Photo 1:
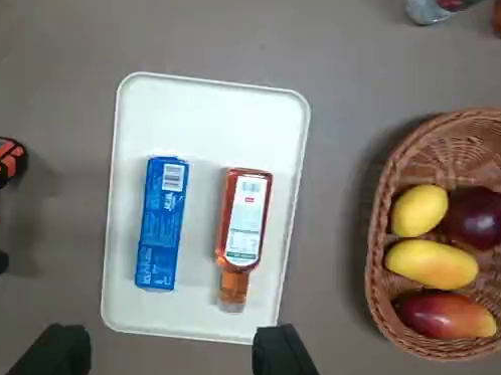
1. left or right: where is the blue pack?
left
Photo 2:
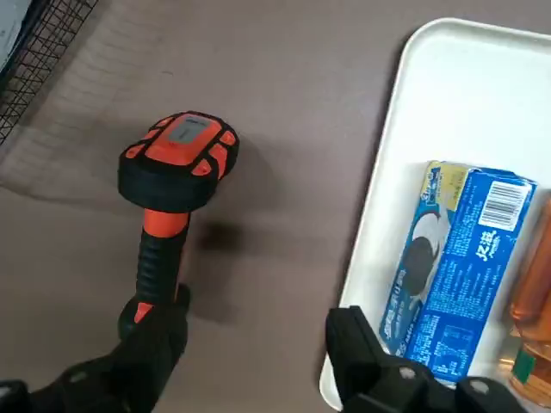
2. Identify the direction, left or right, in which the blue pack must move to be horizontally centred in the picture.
left
